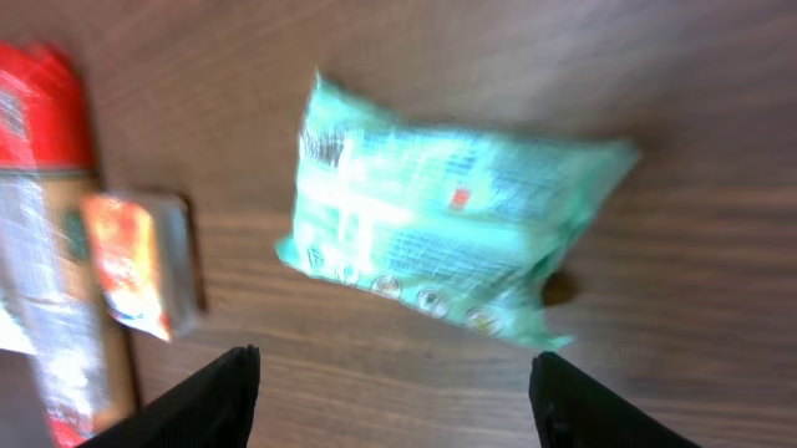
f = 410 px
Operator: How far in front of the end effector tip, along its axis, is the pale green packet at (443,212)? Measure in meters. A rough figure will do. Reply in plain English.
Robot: That'd be 0.06 m.
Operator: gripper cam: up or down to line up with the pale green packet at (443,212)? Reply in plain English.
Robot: In the picture, up.
